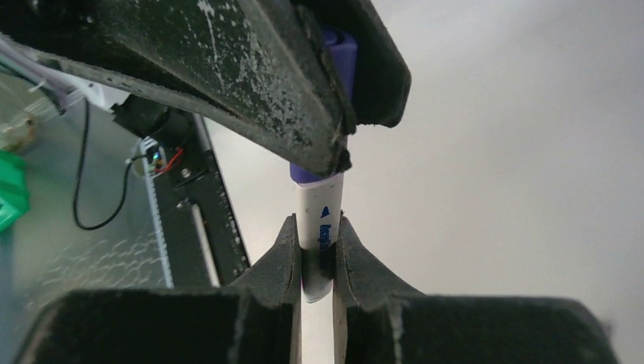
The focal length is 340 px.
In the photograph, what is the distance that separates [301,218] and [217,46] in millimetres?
54

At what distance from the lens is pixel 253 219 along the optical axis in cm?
51.0

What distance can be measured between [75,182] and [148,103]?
11.47 inches

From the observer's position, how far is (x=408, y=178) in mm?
463

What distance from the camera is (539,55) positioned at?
18.65 inches

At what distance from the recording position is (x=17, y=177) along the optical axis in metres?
0.675

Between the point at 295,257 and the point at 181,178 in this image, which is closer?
the point at 295,257

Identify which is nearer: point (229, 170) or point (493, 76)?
point (493, 76)

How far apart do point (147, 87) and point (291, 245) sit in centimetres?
5.8

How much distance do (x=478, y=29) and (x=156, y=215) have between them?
0.588 m

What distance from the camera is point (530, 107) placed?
1.473 ft

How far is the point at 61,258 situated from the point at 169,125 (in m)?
0.306

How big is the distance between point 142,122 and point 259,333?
1.771 feet

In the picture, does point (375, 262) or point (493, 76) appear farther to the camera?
point (493, 76)

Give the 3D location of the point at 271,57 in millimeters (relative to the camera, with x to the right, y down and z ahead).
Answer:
(-9, -22, 61)

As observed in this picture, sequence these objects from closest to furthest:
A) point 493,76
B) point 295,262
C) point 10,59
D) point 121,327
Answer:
point 121,327 < point 295,262 < point 493,76 < point 10,59

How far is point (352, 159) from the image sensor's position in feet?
1.635

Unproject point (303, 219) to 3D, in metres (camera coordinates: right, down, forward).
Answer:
(-0.005, 0.011, 0.103)

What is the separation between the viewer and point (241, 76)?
65 mm

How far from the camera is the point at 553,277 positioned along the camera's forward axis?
14.58 inches

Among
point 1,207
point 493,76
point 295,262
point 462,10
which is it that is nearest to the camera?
point 295,262

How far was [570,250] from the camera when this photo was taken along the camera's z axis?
0.375 m

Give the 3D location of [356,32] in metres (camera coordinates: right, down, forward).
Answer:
(0.007, -0.029, 0.066)
